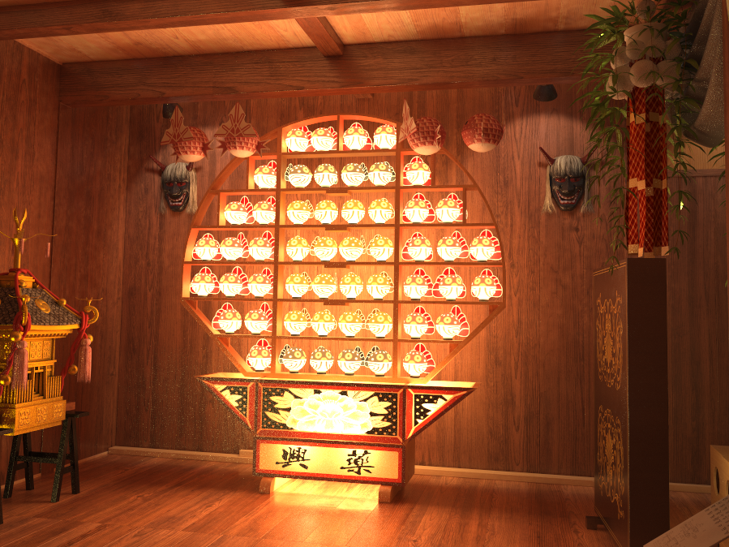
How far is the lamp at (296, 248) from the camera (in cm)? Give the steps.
Opposite edges: (297, 235), (297, 260)
Physical size ~ 15.3 cm
Apparent size = 260 - 235 = 25 px
Focal length ~ 720 px
Distance = focal length * physical size / apparent size = 720 * 15.3 / 25 = 440.6 cm
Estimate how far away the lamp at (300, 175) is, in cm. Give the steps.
Opposite edges: (284, 175), (313, 175)
Physical size ~ 17.0 cm
Apparent size = 313 - 284 = 29 px
Distance = focal length * physical size / apparent size = 720 * 17.0 / 29 = 422.1 cm
